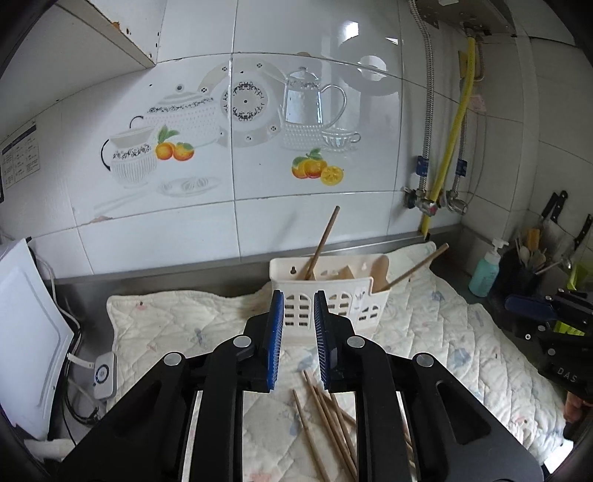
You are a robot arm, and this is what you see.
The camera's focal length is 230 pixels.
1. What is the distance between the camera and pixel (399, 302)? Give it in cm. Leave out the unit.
46.1
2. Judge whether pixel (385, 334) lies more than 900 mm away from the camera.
No
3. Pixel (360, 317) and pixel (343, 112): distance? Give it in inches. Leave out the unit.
14.0
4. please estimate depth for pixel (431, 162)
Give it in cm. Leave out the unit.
45.9
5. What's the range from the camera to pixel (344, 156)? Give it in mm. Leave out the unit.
394
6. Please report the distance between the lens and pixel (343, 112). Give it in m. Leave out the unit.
0.355
